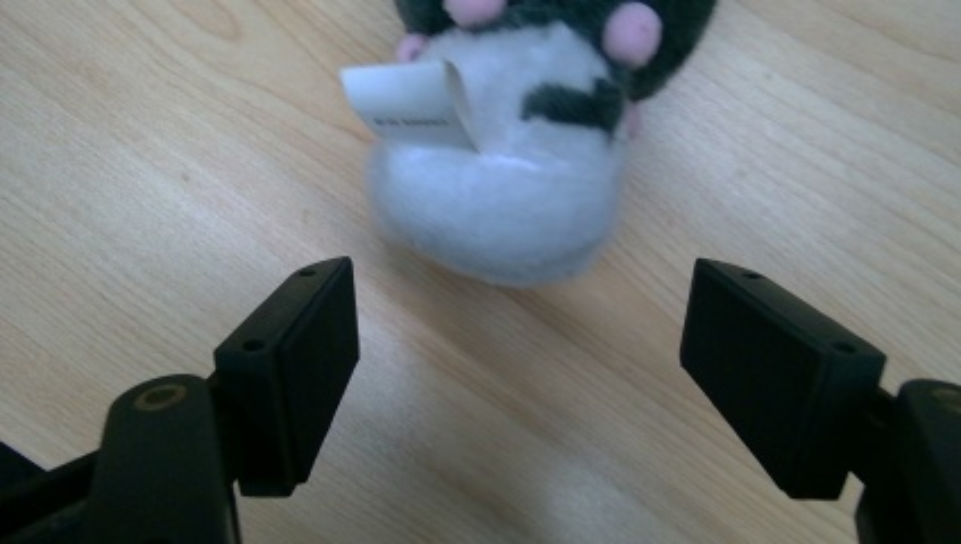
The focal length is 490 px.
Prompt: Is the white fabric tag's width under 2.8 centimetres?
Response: yes

